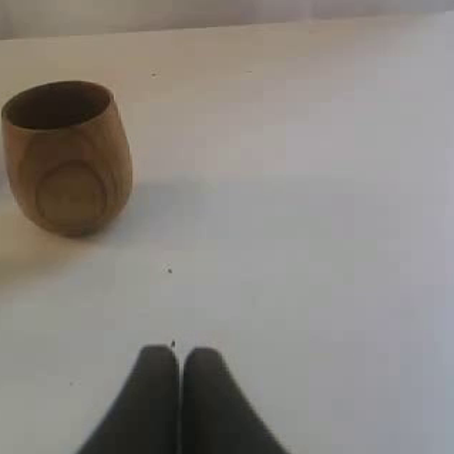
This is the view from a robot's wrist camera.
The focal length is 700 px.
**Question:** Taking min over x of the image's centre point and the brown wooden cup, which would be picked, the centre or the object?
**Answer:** the object

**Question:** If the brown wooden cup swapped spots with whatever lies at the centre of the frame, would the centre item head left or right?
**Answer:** left

